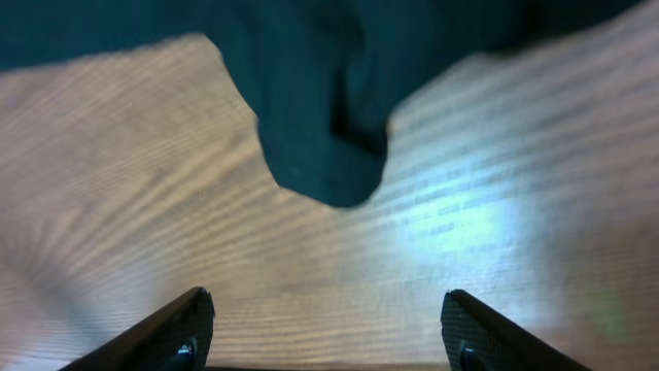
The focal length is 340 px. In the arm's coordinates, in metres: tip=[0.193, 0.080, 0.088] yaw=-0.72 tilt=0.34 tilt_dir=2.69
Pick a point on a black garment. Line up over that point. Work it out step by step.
Black garment: pixel (327, 60)
Going straight down, the gripper lands at: (385, 170)
Offset right in the image ~ -0.029 m
Offset up in the image ~ 0.052 m
Image right, in the arm's axes = (cos(yaw), sin(yaw)) = (cos(-0.72), sin(-0.72)) = (0.752, -0.659)
Image up, in the arm's axes = (-sin(yaw), cos(yaw)) = (0.659, 0.752)
Move = offset right * image right + offset up * image up = -0.029 * (0.752, -0.659) + 0.052 * (0.659, 0.752) = (0.012, 0.058) m
Goal = tip + move = (0.193, 0.080) + (0.012, 0.058) = (0.205, 0.138) m
Distance to move = sqrt(0.012**2 + 0.058**2) = 0.059 m
Lined up already (within 0.02 m)? 0.059 >= 0.02, so no
